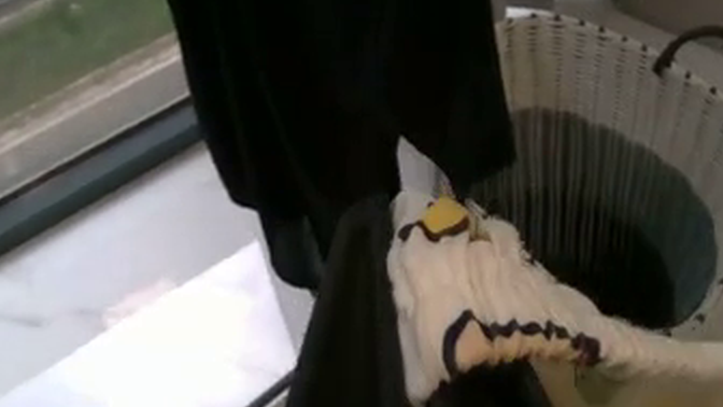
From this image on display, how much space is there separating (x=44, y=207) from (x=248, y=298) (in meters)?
0.46

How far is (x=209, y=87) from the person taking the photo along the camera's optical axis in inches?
29.58

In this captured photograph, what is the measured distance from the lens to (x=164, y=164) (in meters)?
1.45

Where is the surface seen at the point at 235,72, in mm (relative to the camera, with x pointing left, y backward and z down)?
(124, -689, -128)

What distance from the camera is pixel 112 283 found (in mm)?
1258

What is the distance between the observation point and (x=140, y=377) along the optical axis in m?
1.12

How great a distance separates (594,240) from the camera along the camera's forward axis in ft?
3.85

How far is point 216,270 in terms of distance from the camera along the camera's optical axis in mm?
1260

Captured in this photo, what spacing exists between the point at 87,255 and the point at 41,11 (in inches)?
17.44

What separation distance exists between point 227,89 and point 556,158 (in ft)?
1.97

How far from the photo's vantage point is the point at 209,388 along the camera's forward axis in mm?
1102

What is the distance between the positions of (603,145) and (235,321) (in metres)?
0.65

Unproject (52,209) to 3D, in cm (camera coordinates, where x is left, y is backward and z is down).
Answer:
(60.1, -134.0, 1.2)

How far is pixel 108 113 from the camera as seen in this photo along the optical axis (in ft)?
4.53

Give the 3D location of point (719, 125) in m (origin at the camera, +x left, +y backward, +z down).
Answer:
(-0.409, -0.827, -0.088)

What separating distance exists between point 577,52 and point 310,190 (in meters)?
0.49

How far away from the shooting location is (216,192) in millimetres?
1386
